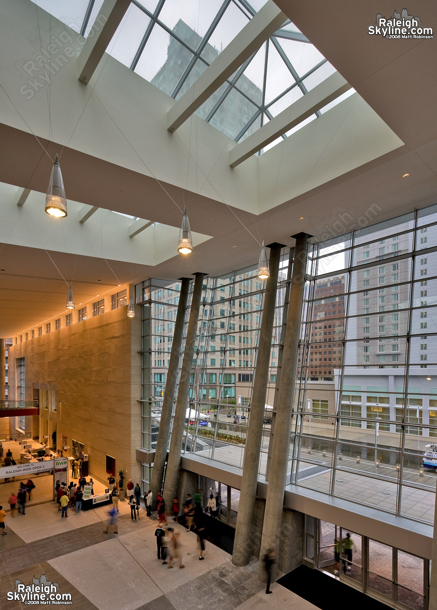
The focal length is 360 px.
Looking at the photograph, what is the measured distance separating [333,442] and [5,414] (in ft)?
99.1

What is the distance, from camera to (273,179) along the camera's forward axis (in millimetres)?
10656

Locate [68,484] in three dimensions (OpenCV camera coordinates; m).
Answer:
(-7.97, 9.58, 18.97)

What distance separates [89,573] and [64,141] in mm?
11840

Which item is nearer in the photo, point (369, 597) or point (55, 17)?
point (55, 17)

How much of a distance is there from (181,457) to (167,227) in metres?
10.6

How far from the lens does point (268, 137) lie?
29.9ft

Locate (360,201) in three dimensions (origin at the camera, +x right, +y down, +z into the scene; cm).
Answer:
(408, -298, 1028)

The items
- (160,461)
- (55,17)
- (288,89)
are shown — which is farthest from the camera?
(160,461)

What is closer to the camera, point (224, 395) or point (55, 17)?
point (55, 17)

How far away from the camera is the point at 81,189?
930 cm

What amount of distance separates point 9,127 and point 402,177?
8.79 m

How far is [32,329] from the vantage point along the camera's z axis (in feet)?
133

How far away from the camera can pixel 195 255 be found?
15242 mm

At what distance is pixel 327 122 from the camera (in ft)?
30.1

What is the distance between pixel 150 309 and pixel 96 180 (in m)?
11.5

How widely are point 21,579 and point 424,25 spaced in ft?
51.1

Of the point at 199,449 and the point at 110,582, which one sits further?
the point at 199,449

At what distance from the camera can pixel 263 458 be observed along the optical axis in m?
14.8

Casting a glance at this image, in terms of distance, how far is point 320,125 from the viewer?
935 cm

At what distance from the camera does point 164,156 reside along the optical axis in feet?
29.2

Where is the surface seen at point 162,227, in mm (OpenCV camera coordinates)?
(-2555, -3582, 16375)

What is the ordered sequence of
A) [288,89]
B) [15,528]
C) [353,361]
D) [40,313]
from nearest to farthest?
[288,89], [353,361], [15,528], [40,313]
